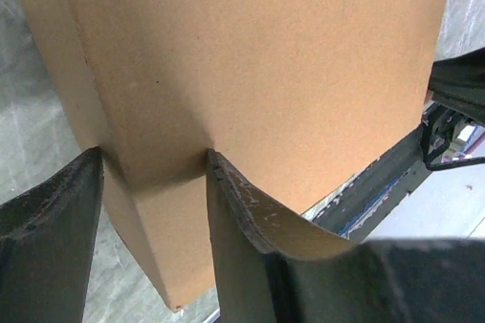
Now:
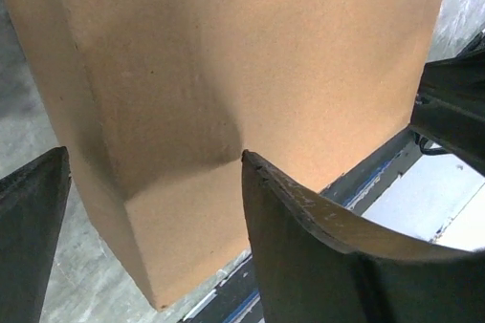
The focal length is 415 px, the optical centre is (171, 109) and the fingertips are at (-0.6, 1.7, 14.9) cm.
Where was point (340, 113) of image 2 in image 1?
[346, 115]
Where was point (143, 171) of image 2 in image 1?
[152, 175]
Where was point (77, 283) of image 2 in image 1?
[92, 291]
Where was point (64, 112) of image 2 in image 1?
[83, 120]
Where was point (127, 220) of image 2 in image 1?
[140, 222]
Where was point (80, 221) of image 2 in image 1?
[102, 225]
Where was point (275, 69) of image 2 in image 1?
[278, 75]
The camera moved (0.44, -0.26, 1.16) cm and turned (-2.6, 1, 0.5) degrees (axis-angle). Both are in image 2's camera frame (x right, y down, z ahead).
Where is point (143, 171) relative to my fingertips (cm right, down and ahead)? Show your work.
Match in image 1: (152, 175)
Lens distortion: too large to triangulate
Depth ≈ 13.0 cm
Right of the camera = (x − centre x) × depth / focal length = (143 − 171) × 13.0 / 415 = -0.9 cm
Down from the camera = (y − centre y) × depth / focal length = (171 − 109) × 13.0 / 415 = 1.9 cm
From the fingertips = (right, down, depth) − fingertips = (-0.9, 1.9, 13.0) − (-0.6, 1.7, 14.9) = (-0.3, 0.2, -1.9) cm
Between the fingers? maybe
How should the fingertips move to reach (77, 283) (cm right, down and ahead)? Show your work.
Match in image 1: (92, 291)
Lens distortion: small
Without the rotation = (92, 291) rotated by (2.6, -1, -0.5) degrees = (87, 270)
Shift in y = 270 − 283 = -13 px
Pixels from centre = 270 − 109 = 161 px
Depth = (focal length × move down − pixels from centre × move ahead) / shift = (415 × (-0.26) − 161 × 1.16) / (-13) = (-107.9 − 186.76) / (-13) = -294.66 / (-13) = 22.7 cm
Right of the camera = (x − centre x) × depth / focal length = (77 − 171) × 22.7 / 415 = -5.1 cm
Down from the camera = (y − centre y) × depth / focal length = (283 − 109) × 22.7 / 415 = 9.5 cm
From the fingertips = (right, down, depth) − fingertips = (-5.1, 9.5, 22.7) − (-0.6, 1.7, 14.9) = (-4.5, 7.8, 7.8) cm
Between the fingers? no
